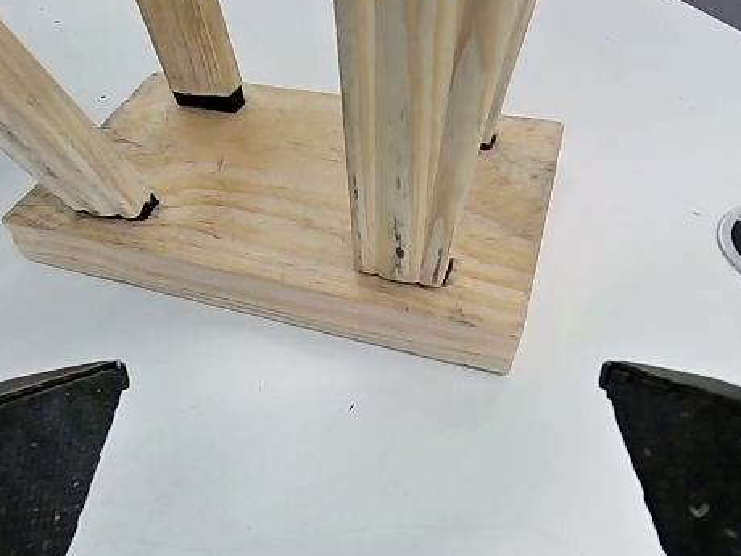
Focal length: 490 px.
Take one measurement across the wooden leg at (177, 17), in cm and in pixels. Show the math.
Real size ≈ 3.5 cm
Edge pixels: (149, 29), (218, 2)
Size in pixels = sqrt((218 - 149)^2 + (29 - 2)^2) = 74 px
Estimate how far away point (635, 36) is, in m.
0.323
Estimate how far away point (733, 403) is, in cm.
6.4
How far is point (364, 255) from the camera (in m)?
0.186
